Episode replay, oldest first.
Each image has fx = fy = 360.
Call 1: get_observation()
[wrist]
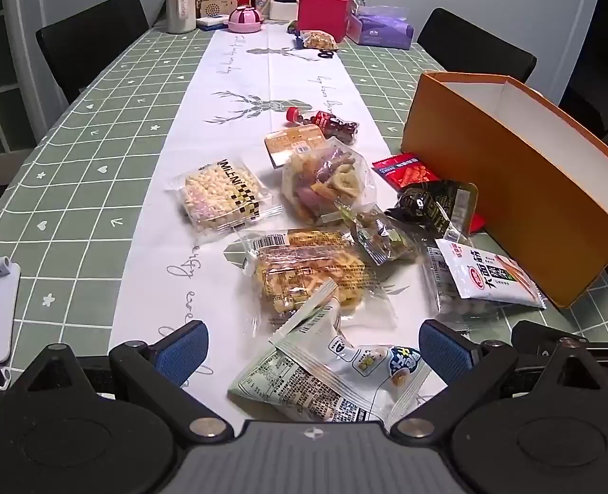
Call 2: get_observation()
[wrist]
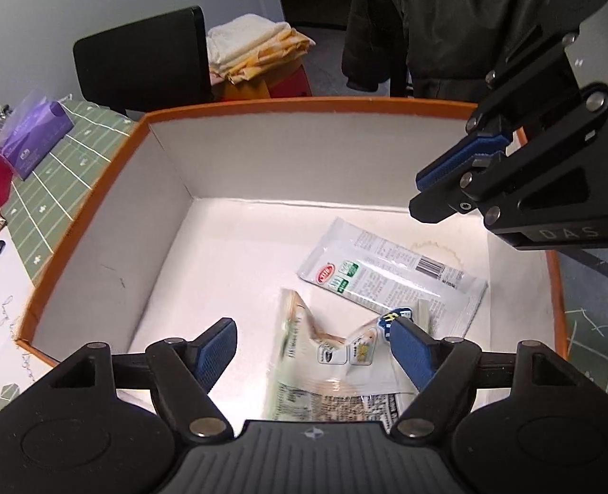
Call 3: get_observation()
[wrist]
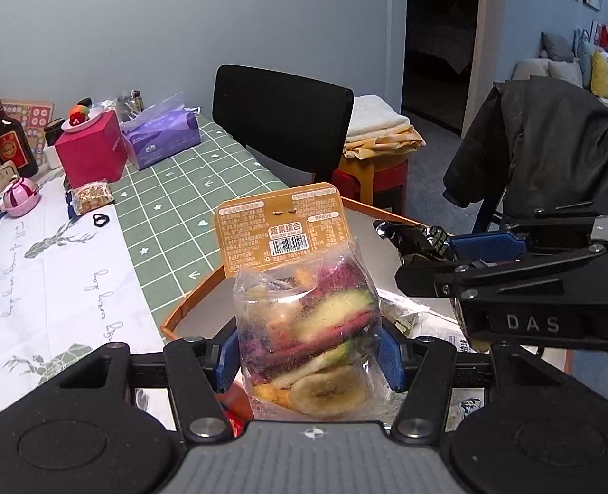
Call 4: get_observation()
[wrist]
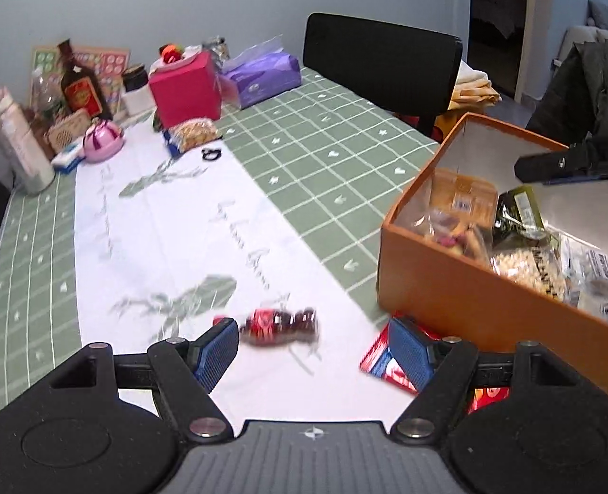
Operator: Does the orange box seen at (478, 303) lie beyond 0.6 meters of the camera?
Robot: no
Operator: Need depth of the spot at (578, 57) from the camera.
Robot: 0.529 meters
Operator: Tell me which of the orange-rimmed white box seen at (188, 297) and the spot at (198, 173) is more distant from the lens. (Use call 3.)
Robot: the spot at (198, 173)
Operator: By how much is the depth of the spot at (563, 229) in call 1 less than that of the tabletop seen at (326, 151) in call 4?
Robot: 0.259 meters
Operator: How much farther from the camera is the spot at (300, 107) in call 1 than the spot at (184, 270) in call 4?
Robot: 0.111 meters
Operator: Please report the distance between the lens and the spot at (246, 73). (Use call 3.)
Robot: 0.750 meters
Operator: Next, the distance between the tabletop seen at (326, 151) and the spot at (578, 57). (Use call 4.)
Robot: 0.644 meters
